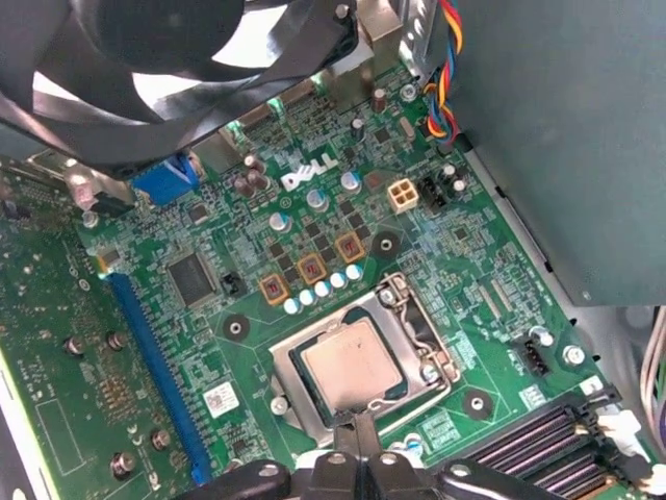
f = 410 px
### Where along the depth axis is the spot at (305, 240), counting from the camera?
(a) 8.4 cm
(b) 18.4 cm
b

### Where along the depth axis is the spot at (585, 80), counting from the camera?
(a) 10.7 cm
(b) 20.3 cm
a

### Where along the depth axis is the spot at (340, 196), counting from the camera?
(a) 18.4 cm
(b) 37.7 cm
a

